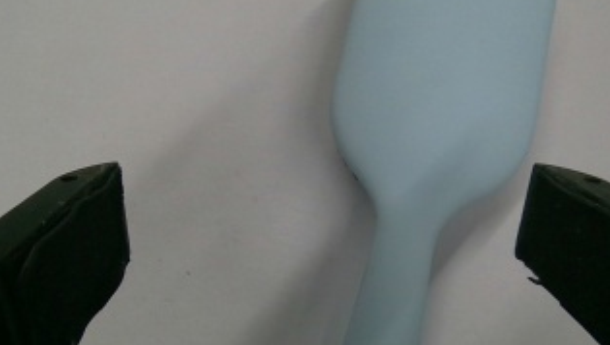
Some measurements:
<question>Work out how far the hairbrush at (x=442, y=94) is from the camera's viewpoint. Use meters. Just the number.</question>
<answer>0.145</answer>
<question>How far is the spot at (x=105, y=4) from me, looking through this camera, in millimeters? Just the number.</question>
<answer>199</answer>
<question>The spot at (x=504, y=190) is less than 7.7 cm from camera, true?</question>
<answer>nope</answer>
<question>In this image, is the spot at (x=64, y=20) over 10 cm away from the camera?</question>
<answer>yep</answer>
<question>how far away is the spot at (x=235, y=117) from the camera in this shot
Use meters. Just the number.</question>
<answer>0.184</answer>
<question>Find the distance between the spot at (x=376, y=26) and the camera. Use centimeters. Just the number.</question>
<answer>15.1</answer>
